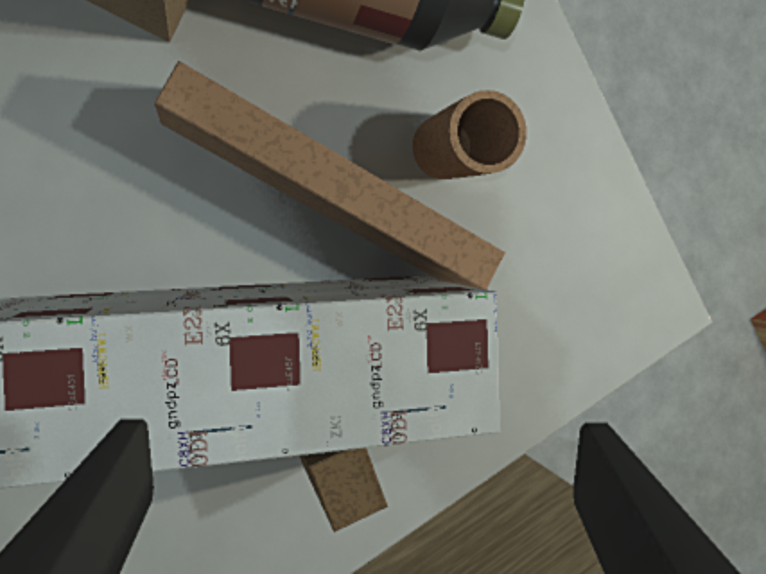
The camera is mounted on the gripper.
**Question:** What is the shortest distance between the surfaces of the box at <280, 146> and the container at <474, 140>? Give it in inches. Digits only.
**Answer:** 1

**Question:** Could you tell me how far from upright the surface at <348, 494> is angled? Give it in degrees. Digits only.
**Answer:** 90

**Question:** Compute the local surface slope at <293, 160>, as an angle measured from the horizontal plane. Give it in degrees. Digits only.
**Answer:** 0

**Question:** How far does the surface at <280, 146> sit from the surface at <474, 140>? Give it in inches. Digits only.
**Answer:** 5

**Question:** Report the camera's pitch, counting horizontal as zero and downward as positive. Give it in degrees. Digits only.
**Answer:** 74

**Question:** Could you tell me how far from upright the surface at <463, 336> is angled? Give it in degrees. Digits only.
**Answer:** 90

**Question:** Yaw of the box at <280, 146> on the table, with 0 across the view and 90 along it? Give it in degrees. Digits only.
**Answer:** 29

